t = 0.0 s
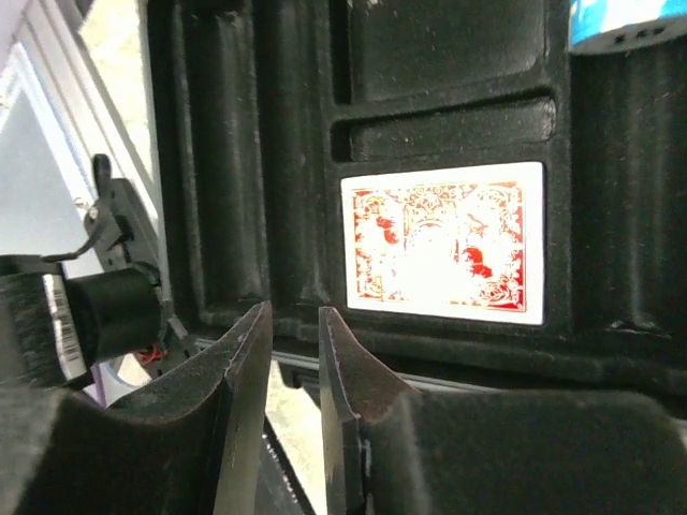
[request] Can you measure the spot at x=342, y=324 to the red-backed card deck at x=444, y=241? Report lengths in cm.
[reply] 9.8
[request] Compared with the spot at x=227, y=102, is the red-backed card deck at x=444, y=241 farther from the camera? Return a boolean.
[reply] false
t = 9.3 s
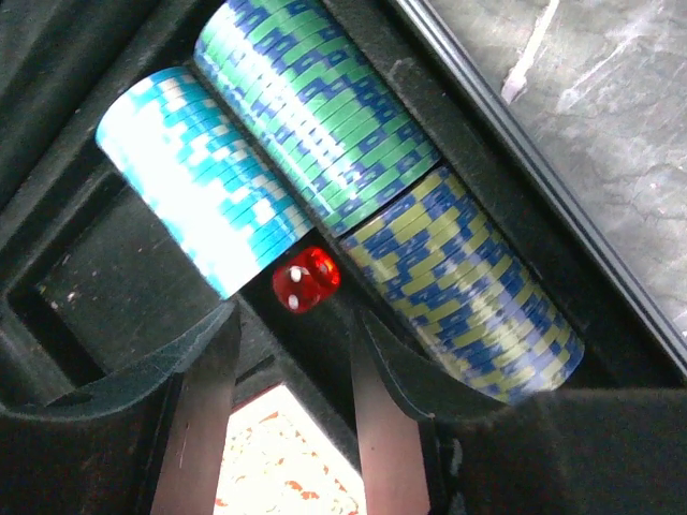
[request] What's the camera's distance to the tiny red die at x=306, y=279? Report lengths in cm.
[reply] 16.2
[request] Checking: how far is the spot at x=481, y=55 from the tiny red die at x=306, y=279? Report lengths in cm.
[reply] 9.2
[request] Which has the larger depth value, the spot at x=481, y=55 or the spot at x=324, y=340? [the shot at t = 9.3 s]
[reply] spot at x=324, y=340
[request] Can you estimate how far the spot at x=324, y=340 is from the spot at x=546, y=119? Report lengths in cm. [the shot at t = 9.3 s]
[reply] 10.8
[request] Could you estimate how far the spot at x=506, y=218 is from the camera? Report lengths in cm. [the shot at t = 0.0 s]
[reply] 19.2
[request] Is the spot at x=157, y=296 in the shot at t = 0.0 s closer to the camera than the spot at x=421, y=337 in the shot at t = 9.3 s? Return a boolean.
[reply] false
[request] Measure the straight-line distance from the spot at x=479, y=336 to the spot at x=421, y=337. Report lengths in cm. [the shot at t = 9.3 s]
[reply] 1.9
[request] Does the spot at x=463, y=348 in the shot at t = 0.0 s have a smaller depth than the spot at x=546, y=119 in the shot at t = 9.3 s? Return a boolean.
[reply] false
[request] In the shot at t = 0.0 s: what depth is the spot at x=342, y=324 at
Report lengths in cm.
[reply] 12.2
